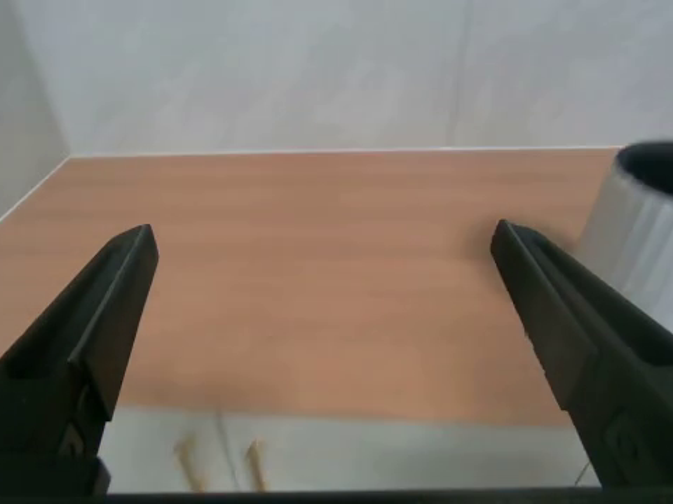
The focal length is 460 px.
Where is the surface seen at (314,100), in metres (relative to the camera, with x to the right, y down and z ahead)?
(-0.043, -0.289, 0.871)

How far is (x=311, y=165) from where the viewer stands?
2.775 feet

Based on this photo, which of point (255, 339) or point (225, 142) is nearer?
point (255, 339)

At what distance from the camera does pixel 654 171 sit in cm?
44.3

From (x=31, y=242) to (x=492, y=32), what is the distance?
82.4cm

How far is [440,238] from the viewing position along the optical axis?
2.185ft

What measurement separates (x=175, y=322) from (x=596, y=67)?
0.824 m

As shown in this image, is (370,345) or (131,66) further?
(131,66)

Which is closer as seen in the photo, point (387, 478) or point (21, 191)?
point (387, 478)

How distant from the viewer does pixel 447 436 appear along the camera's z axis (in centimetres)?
49.2

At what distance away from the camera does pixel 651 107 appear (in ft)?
2.907

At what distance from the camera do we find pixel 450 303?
1.841ft

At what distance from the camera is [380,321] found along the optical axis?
536 mm

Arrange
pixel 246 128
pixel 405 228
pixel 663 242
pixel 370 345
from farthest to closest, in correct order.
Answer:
1. pixel 246 128
2. pixel 405 228
3. pixel 370 345
4. pixel 663 242

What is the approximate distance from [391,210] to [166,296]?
362 millimetres

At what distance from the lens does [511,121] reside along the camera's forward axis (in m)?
0.900

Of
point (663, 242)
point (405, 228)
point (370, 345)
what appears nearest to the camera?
point (663, 242)

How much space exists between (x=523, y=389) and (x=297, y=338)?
23.5 cm

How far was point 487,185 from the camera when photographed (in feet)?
2.588

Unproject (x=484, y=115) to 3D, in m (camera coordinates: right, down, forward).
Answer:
(0.276, -0.257, 0.892)

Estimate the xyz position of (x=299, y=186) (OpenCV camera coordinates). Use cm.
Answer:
(-6.5, -11.1, 78.3)

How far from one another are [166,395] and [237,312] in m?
0.130

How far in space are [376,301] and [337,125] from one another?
46.3 cm
